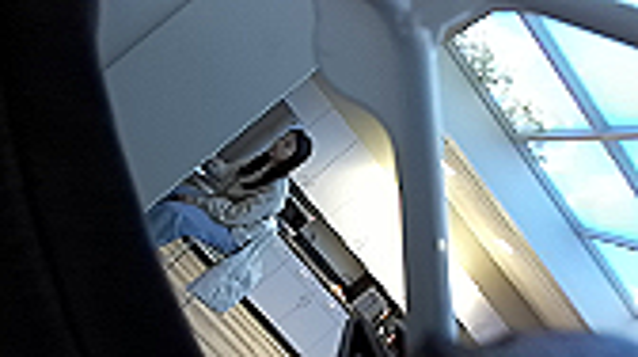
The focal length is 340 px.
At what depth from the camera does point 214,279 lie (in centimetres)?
211.8

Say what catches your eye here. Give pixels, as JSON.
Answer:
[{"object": "dark garment", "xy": [58, 210]}, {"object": "person", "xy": [248, 187]}]
